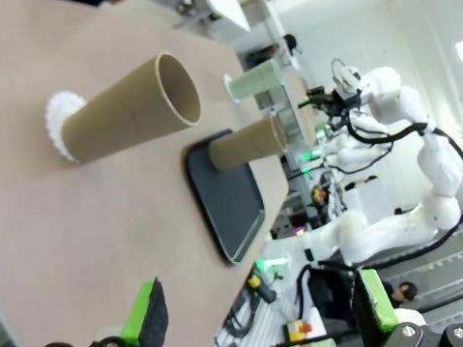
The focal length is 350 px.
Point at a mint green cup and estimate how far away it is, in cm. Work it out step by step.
Location: (265, 77)
Opposite edges: (250, 70), (258, 93)
Size in pixels = √((258 − 250)² + (93 − 70)²) = 24 px
Physical size ≈ 7.3 cm
Distance from the camera = focal length × physical size / size in pixels = 350 × 7.3 / 24 = 106.5 cm
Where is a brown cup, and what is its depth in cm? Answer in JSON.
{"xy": [153, 102], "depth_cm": 33.7}
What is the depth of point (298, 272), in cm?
122.4
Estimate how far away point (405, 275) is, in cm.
421.5
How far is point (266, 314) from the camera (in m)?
1.120
